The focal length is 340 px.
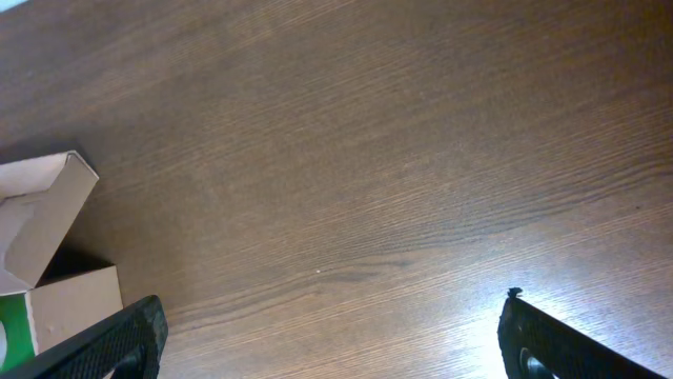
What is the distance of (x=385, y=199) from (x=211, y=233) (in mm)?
191

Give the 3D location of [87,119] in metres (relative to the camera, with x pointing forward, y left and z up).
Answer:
(0.387, 0.281, 0.079)

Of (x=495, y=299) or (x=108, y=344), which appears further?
(x=495, y=299)

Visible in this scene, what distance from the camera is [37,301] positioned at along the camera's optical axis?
0.29 meters

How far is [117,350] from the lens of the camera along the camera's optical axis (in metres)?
0.07

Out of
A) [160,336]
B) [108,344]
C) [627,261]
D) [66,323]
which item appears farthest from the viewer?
[627,261]

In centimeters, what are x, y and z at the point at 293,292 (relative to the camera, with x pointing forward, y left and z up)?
(36.3, 4.2, -11.0)

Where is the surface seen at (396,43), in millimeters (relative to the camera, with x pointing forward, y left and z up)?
(354, -66, 150)

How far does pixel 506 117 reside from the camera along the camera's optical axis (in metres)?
0.34

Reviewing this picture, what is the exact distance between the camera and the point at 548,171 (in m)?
0.34

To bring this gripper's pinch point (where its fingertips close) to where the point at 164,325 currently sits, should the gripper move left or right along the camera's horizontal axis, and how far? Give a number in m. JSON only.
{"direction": "left", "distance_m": 0.048}

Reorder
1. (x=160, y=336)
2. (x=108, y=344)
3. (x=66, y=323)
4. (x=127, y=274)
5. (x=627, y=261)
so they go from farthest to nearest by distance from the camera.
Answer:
(x=127, y=274) > (x=627, y=261) > (x=66, y=323) > (x=160, y=336) > (x=108, y=344)

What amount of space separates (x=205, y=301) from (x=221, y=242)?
0.07 m

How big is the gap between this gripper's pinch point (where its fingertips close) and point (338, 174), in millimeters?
269

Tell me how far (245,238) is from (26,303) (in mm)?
189

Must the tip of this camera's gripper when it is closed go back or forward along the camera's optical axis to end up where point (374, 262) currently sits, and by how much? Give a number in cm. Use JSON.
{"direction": "forward", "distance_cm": 26.0}

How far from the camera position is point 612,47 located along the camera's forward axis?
1.096 feet

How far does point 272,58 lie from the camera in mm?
366

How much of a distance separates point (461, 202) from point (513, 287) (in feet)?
0.33

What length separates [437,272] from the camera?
34.9 centimetres

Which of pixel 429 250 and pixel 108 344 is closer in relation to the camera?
pixel 108 344

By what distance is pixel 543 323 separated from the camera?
7.7 centimetres

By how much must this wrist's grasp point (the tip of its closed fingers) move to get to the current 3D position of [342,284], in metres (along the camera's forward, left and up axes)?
(0.263, -0.010, -0.066)

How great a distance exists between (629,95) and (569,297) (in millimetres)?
208

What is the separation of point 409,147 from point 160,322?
29.9 centimetres

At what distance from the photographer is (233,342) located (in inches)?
14.52

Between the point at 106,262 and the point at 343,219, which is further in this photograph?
the point at 106,262
